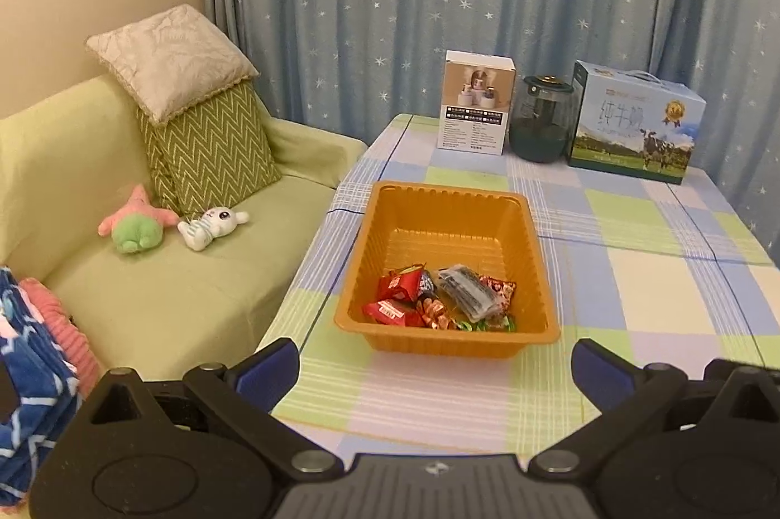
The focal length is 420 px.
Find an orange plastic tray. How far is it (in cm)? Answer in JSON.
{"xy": [446, 194], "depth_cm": 58.0}
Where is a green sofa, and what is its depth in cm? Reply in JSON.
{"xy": [167, 278], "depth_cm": 90.5}
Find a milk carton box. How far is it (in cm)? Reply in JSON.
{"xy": [636, 129], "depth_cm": 76.3}
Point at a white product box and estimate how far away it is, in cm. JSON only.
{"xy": [477, 116], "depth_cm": 79.2}
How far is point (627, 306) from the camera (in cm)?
51.2
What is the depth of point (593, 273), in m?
0.562
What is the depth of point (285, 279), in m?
1.015
